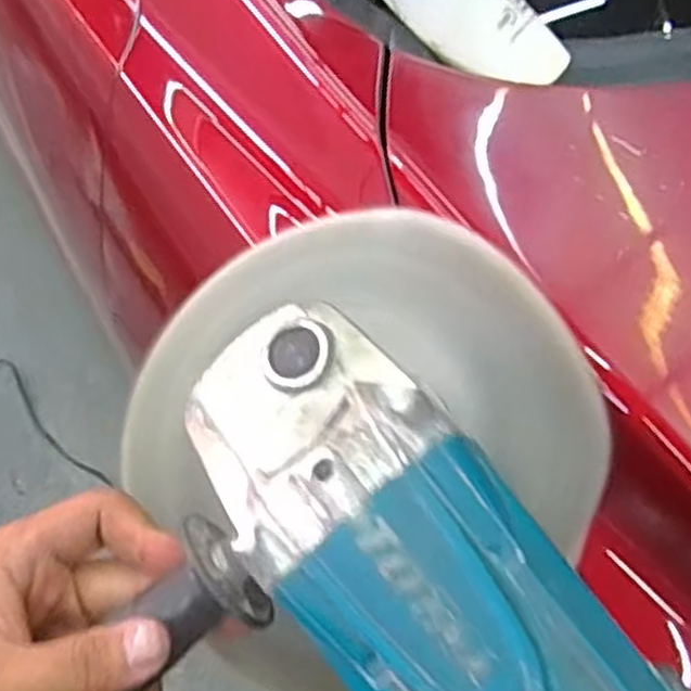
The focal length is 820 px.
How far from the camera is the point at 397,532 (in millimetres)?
252

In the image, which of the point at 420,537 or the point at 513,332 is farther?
the point at 513,332

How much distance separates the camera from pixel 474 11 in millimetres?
438

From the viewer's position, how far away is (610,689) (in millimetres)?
233

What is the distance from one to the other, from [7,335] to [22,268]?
146 millimetres

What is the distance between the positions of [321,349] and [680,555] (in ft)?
0.64

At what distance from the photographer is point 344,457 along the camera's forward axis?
26.4 centimetres

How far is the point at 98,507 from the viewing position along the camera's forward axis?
12.47 inches

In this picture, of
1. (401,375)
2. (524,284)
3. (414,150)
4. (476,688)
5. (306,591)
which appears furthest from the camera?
(414,150)

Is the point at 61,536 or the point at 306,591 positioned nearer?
the point at 306,591

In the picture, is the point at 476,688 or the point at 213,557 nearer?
the point at 476,688

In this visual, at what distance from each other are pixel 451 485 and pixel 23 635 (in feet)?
0.55

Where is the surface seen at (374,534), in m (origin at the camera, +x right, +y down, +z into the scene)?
(0.009, 0.059, 0.254)

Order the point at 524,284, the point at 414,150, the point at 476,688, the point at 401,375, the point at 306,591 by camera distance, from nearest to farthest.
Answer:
the point at 476,688
the point at 306,591
the point at 401,375
the point at 524,284
the point at 414,150

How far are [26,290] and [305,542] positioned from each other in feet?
5.10

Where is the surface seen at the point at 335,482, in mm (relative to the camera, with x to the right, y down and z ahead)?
(-3, 44, 261)

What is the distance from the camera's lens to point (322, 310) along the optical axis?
0.32m

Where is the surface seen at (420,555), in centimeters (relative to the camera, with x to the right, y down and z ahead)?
(2.3, 6.4, 25.0)

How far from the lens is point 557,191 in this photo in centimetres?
41.6

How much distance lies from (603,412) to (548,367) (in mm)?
33

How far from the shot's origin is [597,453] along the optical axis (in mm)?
370

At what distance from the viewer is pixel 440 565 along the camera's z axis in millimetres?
248

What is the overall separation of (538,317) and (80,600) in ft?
0.74
